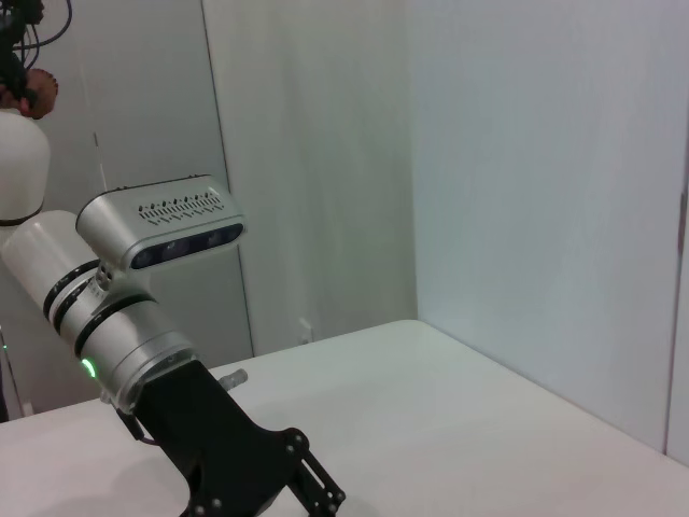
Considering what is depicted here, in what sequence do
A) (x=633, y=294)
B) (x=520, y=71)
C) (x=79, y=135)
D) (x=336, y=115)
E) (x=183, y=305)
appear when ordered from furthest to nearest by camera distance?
1. (x=183, y=305)
2. (x=79, y=135)
3. (x=336, y=115)
4. (x=520, y=71)
5. (x=633, y=294)

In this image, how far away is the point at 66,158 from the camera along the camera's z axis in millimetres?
1691

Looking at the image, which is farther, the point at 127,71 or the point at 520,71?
the point at 127,71

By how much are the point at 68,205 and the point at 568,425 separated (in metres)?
1.492

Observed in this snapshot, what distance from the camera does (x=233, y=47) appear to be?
1661mm

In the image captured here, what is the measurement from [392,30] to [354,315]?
0.585 m

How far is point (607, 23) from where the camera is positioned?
52.3cm

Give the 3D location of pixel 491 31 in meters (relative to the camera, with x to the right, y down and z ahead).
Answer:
(0.137, -0.224, 0.644)

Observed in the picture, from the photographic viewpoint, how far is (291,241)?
159.4 cm

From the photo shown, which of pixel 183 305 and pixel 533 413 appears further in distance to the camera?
pixel 183 305

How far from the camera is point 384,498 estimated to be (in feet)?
1.712

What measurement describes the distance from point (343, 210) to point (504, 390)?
70.6 centimetres

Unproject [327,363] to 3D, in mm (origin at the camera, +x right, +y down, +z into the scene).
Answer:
(-28, 120, 759)

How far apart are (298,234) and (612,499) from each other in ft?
3.656

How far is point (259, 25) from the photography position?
58.72 inches

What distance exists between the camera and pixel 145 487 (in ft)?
1.834

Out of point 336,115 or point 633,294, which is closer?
point 633,294

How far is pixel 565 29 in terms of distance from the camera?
562mm

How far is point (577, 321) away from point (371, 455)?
22.8 cm

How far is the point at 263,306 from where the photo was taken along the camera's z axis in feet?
6.203

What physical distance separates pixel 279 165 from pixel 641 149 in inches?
44.50

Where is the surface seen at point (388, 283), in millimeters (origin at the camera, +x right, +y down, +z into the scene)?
(69, 43, 1220)

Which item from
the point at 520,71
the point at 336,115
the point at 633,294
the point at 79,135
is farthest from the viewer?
the point at 79,135
